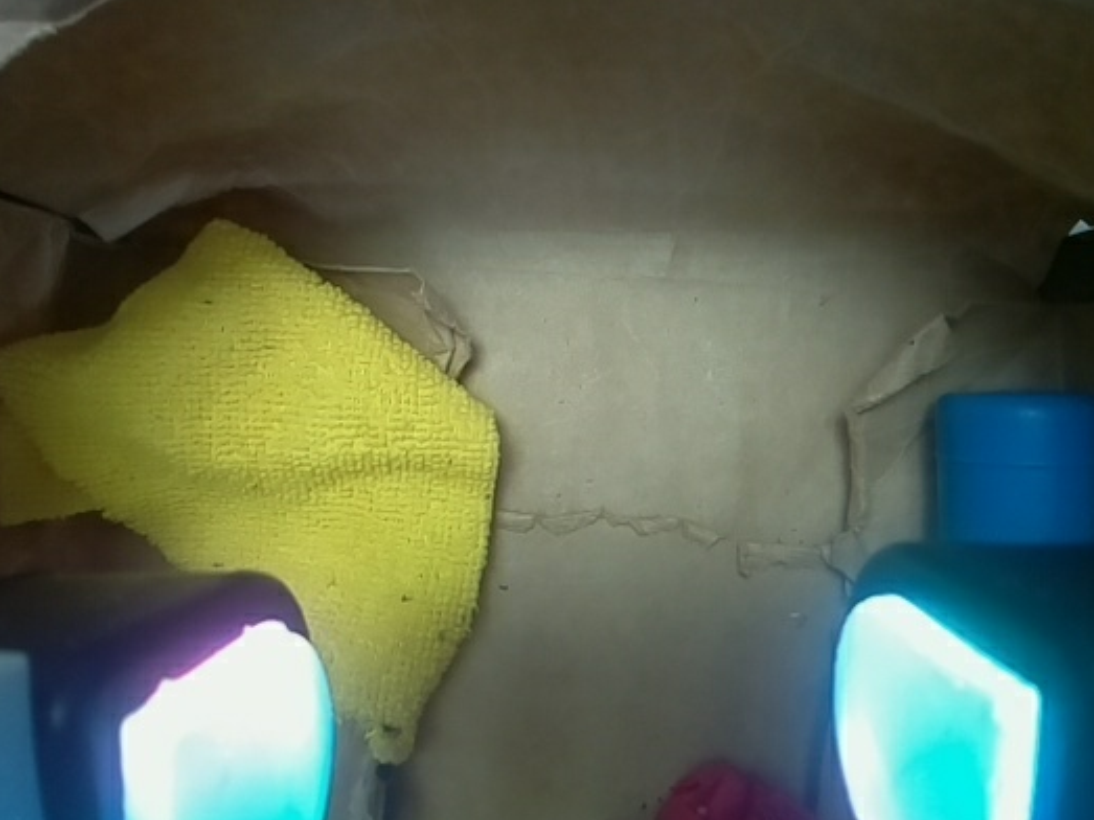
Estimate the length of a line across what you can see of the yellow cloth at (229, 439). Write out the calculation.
True size ≈ 9.9 cm
Edge pixels: (62, 332), (478, 598)
Size in pixels = sqrt((478 - 62)^2 + (598 - 332)^2) = 494 px
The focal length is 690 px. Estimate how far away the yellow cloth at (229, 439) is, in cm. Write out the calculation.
Depth = focal length * true size / size in pixels = 690 * 9.9 / 494 = 13.8 cm
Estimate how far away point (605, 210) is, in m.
0.139
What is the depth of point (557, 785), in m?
0.141
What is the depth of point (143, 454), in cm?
13.0
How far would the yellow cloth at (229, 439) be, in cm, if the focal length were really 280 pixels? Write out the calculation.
Depth = focal length * true size / size in pixels = 280 * 9.9 / 494 = 5.6 cm
